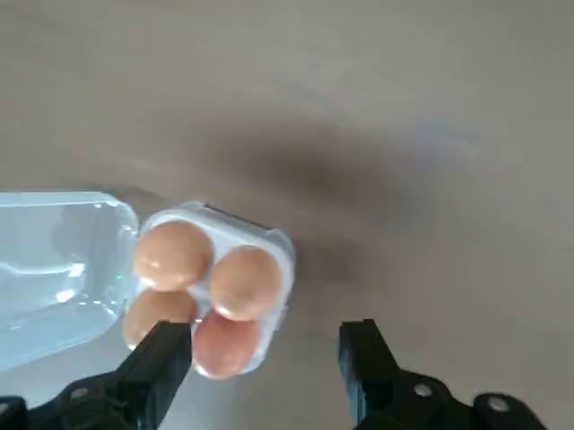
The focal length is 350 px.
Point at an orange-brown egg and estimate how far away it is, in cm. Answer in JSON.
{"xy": [246, 277], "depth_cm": 21.4}
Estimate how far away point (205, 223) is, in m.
0.217
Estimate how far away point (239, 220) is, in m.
0.241
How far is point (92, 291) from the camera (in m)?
0.235
